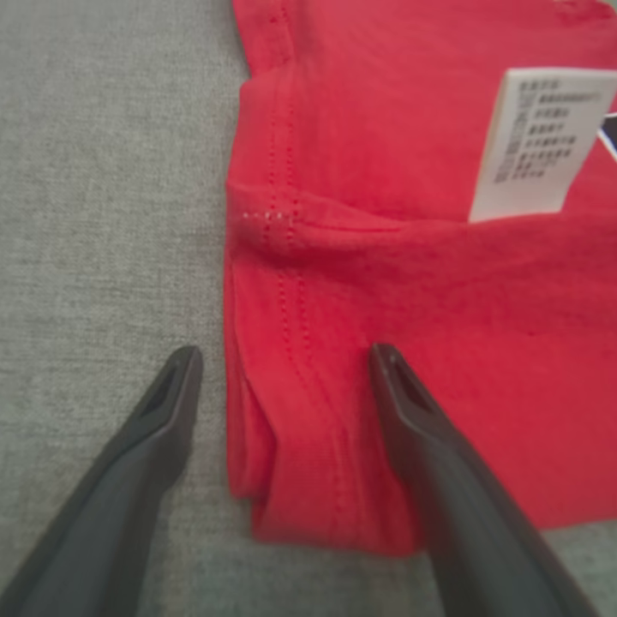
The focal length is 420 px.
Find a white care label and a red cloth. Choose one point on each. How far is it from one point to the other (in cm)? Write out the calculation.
White care label: pixel (554, 101), depth ≈ 8.1 cm
Red cloth: pixel (614, 331), depth ≈ 10.8 cm
Offset in the image plane ≈ 5.6 cm
Depth offset = 10.8 - 8.1 = 2.7 cm
Total distance = √(offset in the image plane² + depth offset²) = √(5.6² + 2.7²) = 6.2 cm
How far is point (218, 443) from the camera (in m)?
0.090
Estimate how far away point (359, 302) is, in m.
0.105
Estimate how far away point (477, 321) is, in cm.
10.6
